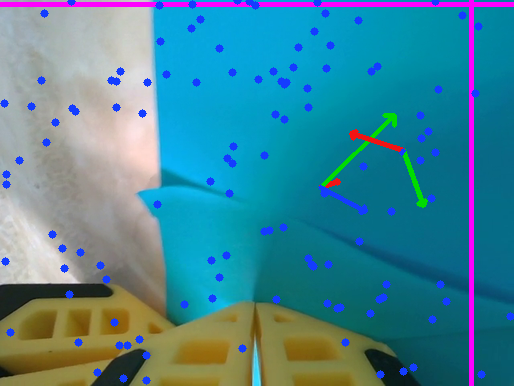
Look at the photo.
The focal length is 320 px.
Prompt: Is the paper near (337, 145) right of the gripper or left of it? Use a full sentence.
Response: Relative to the gripper, the paper near (337, 145) is on the right.

